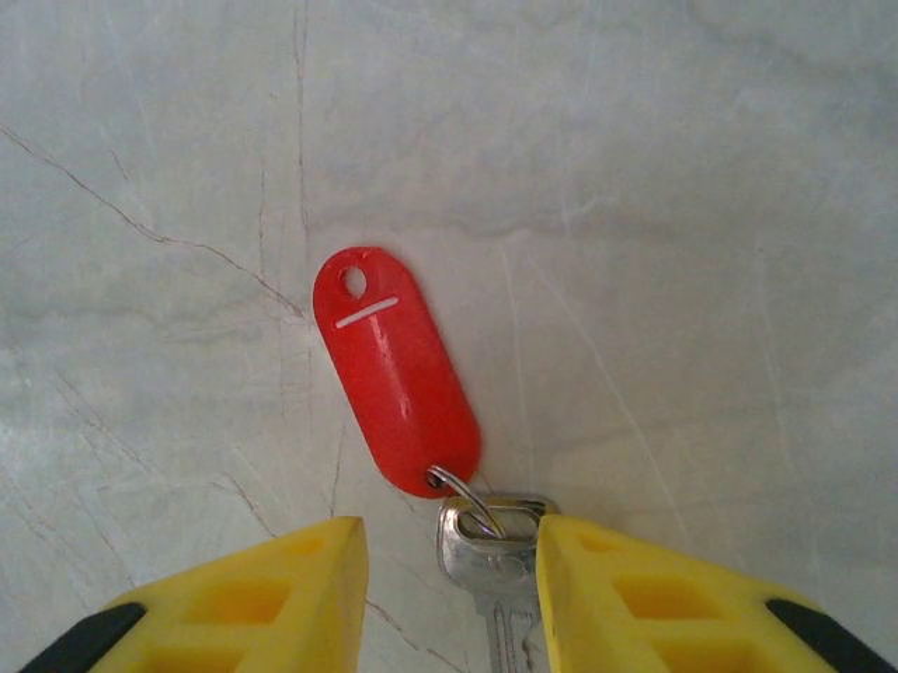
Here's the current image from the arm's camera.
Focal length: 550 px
I need the approach-axis distance from the fingertips to the small key located at (497,568). Give it in centimetres.
Answer: 0.7cm ahead.
Is the red-headed key located at (413,412) on the gripper's line, within 3cm? Answer yes or no.
Answer: yes
Calculate the tool-frame translation, excluding approach, that aligns the gripper with the small key located at (497,568). Give it in centimetres.
Answer: Move 0.9cm to the right and 1.3cm down to align with the small key located at (497,568).
Distance of the red-headed key located at (413,412) from the lens, in centimetres?
Answer: 9.9cm or so.
